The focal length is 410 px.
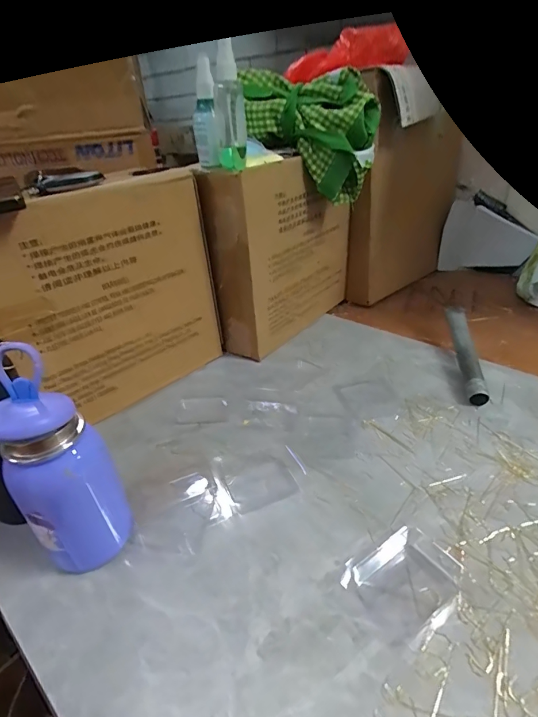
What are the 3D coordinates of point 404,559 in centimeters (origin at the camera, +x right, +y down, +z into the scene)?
(11.6, 17.2, 34.8)

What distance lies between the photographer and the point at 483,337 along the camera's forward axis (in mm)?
666

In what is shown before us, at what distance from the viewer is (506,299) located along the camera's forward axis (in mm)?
783

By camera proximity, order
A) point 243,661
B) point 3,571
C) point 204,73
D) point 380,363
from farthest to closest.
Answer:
point 380,363 → point 204,73 → point 3,571 → point 243,661

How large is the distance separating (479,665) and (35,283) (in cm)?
52.5

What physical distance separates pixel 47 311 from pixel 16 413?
20.6cm

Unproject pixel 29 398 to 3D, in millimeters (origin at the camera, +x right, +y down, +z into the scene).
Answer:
(-177, 30, 301)

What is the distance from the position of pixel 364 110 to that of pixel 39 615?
65.9cm

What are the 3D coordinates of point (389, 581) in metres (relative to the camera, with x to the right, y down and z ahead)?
(0.099, 0.183, 0.334)

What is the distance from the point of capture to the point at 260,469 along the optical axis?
1.474 ft

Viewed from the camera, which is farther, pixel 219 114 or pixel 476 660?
pixel 219 114

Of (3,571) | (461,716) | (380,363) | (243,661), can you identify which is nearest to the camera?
(461,716)

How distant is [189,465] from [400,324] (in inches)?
18.97

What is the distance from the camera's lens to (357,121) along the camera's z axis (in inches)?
21.08

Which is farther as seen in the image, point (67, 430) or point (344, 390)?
point (344, 390)

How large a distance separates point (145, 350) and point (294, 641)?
39.5cm

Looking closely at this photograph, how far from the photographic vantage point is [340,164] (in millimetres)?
576

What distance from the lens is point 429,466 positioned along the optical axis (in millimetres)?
434

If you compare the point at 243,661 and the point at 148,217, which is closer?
the point at 243,661

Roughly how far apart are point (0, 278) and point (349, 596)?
456mm

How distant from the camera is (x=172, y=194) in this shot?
1.704ft

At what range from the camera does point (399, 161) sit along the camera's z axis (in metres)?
0.68

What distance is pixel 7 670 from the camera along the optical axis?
616 millimetres
